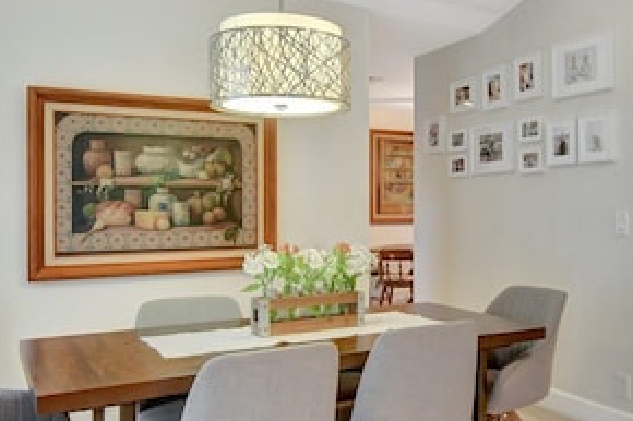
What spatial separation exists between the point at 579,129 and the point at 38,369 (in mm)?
3001

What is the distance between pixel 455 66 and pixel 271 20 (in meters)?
2.99

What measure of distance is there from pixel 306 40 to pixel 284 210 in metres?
1.91

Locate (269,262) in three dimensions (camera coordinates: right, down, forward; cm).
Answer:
(-17, 20, 263)

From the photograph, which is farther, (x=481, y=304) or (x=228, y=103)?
(x=481, y=304)

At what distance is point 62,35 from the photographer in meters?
3.52

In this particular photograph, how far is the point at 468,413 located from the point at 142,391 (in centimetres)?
113

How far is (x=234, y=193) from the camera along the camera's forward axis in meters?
3.87

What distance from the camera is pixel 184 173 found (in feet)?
12.2

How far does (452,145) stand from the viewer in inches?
197

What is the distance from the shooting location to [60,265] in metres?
3.49

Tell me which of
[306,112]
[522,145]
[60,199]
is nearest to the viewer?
[306,112]

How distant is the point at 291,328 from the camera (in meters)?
2.63

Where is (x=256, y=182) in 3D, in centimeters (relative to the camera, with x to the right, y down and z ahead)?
(-32, -16, 393)

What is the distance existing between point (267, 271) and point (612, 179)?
209 cm

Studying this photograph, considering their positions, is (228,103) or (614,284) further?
(614,284)

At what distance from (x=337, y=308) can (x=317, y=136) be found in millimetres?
1639

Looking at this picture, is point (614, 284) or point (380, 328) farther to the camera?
point (614, 284)

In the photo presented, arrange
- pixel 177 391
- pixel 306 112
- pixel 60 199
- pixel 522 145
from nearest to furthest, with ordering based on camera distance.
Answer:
pixel 177 391 < pixel 306 112 < pixel 60 199 < pixel 522 145

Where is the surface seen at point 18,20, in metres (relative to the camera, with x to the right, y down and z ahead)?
(-1.41, -0.92, 3.44)

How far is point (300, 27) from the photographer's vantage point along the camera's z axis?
2.22 m

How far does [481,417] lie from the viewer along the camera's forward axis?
2.65m

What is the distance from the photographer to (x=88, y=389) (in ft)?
6.38
